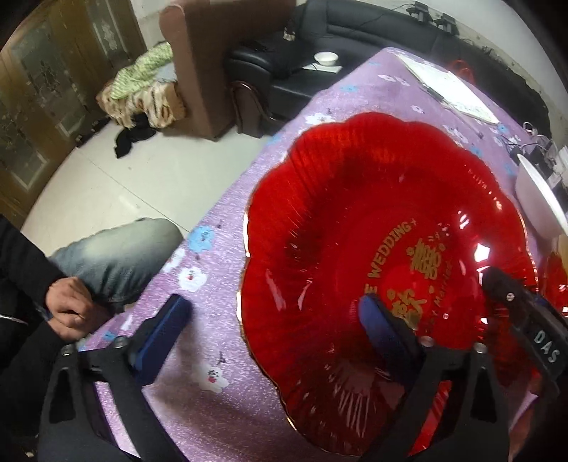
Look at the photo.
Q: Which sits closer to the camera, the spot at pixel (349, 99) or the spot at pixel (406, 171), in this frame?
A: The spot at pixel (406, 171)
Q: Judging from the image, how far is the spot at pixel (152, 118) from the spot at pixel (223, 257)? Give it in centimetres. A rough figure will do.
A: Roughly 158 cm
Q: Please tell me the depth of the spot at pixel (152, 118) as seen from the camera. Give it in centimetres. A rough figure will do.
A: Roughly 121 cm
Q: How far from the camera would you say the spot at pixel (152, 313) is? Give it in centimetres. A rough figure will do.
A: Roughly 11 cm
Q: how far the spot at pixel (152, 313) from the spot at pixel (166, 141)
Give it in centimetres. A rough figure will do.
A: Roughly 154 cm
Q: So how far away from us is the spot at pixel (166, 141) in this picture? Give it in centimetres. A rough figure will do.
A: Roughly 131 cm
Q: Is it the case that the spot at pixel (218, 108) lies farther from the camera than the spot at pixel (223, 257)? Write 1 for yes and 0 for no.
A: 1
